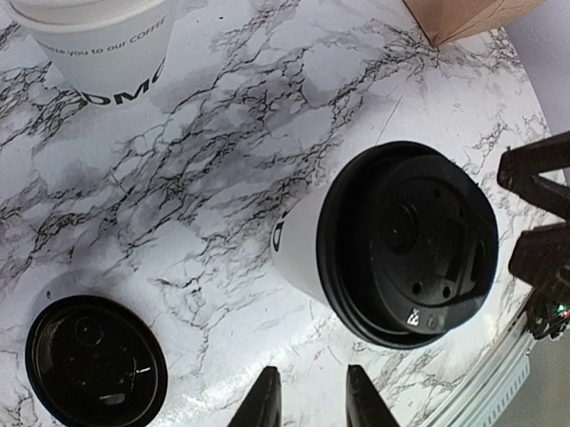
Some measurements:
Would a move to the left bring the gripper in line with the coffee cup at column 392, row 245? nope
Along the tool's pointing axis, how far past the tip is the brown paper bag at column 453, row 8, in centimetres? about 27.4 cm
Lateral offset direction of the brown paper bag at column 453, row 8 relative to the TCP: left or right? right
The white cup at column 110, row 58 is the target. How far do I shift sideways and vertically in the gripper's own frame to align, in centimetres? left 8.8 cm and up 10.2 cm
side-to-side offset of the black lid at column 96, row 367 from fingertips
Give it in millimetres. left 133 mm
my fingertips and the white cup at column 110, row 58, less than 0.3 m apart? yep
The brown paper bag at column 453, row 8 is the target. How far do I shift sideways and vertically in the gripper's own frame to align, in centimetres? right 15.0 cm and up 17.0 cm
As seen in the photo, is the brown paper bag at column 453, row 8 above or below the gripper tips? above
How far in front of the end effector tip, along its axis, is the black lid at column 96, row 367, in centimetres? about 3.6 cm
